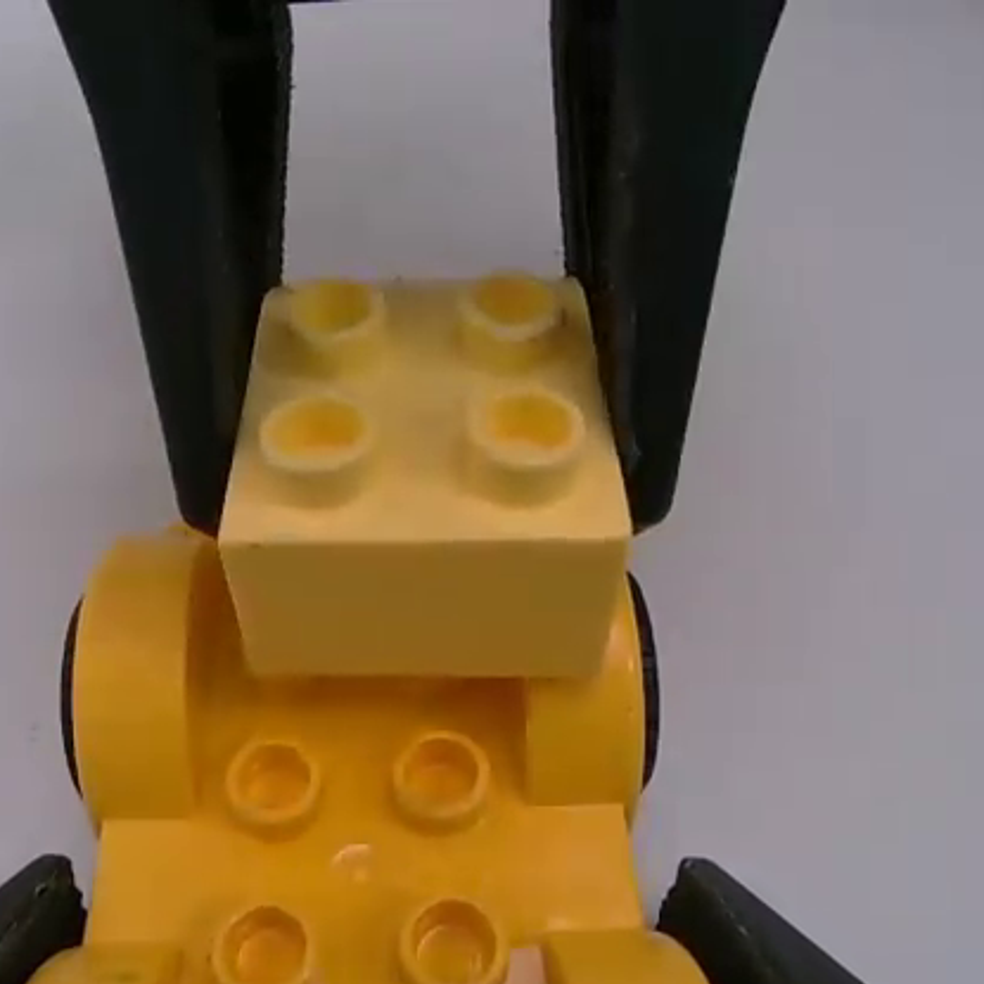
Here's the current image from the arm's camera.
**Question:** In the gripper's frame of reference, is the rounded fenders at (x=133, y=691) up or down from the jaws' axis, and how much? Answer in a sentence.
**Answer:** In the end effector's frame, the vertical correction needed to align with the rounded fenders at (x=133, y=691) is 0.023 meters up.

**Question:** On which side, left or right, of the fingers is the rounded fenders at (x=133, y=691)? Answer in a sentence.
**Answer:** To line up with the rounded fenders at (x=133, y=691), the gripper must shift left.

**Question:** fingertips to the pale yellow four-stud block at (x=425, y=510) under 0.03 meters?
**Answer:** no

